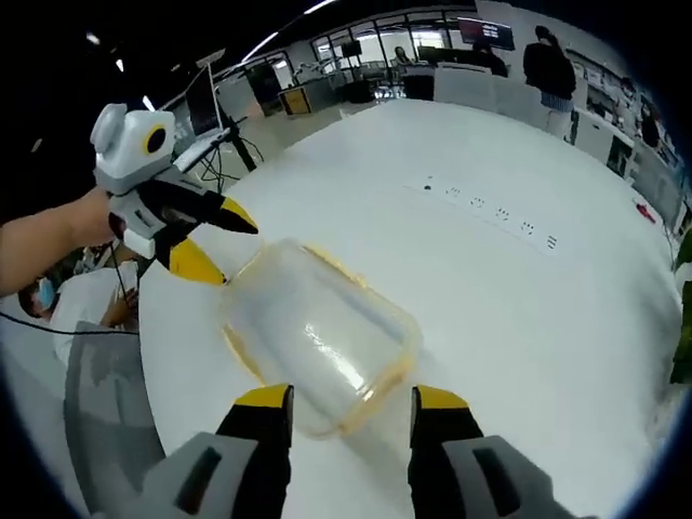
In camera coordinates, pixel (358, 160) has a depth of 44 centimeters.
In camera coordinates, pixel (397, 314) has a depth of 23 centimeters.
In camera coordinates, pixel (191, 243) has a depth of 15 centimeters.
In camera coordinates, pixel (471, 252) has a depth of 25 centimeters.
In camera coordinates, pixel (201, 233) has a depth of 45 centimeters.
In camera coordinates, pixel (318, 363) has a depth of 22 centimeters.
